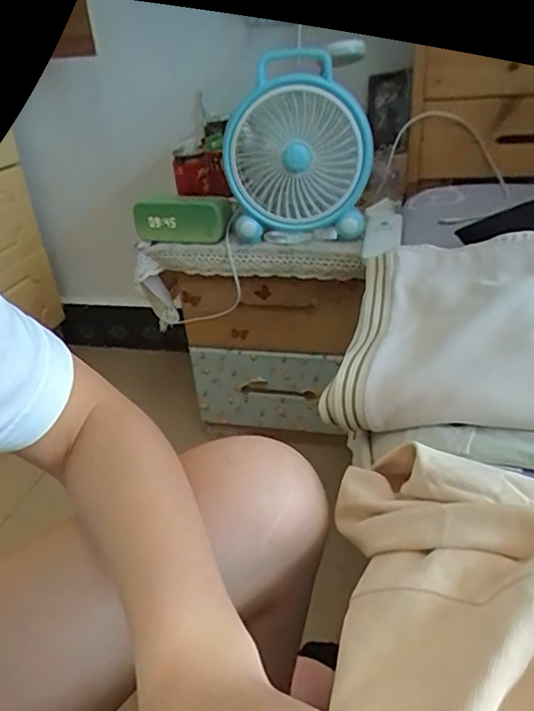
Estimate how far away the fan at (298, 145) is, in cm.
76.7
